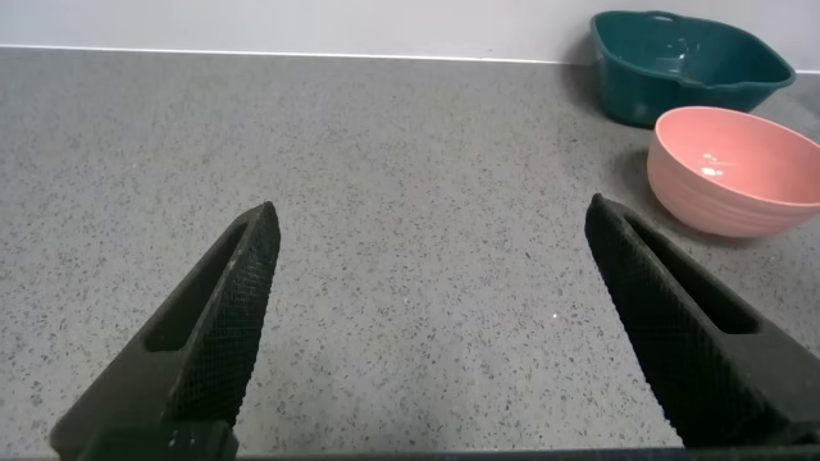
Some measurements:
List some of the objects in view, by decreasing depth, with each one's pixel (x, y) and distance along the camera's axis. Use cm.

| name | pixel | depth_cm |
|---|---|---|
| dark green bowl | [648, 64] | 60.2 |
| pink bowl | [721, 172] | 41.1 |

